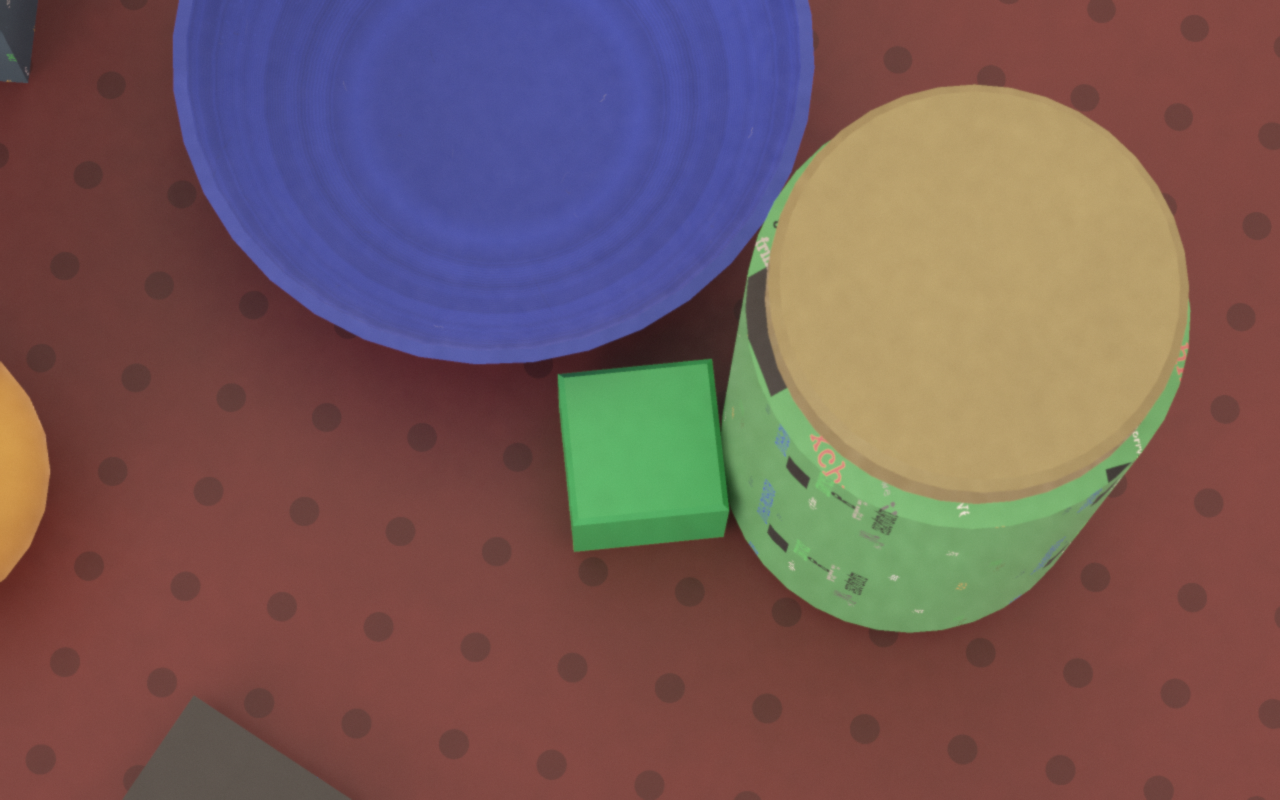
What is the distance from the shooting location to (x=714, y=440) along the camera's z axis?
732 millimetres

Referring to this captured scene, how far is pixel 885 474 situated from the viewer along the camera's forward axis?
24.28 inches

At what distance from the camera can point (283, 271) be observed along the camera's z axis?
73.4 centimetres

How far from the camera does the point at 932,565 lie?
0.669 meters

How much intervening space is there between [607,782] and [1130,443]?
0.572 feet

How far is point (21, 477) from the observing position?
0.718 meters

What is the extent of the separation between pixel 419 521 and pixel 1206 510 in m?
0.181

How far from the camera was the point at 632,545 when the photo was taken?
760 mm

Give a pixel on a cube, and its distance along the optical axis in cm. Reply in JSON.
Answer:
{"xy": [643, 455], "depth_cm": 73.1}

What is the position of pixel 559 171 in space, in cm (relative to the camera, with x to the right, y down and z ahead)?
(-1.9, -5.3, 77.7)

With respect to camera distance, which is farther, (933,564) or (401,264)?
(401,264)

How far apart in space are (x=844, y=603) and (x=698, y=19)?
0.144 m

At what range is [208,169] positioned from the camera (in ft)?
2.417

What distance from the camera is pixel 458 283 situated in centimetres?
76.5

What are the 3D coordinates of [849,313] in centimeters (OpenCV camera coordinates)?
(3.9, -1.6, 61.7)

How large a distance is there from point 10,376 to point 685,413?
0.148m

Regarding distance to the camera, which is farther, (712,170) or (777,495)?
(712,170)
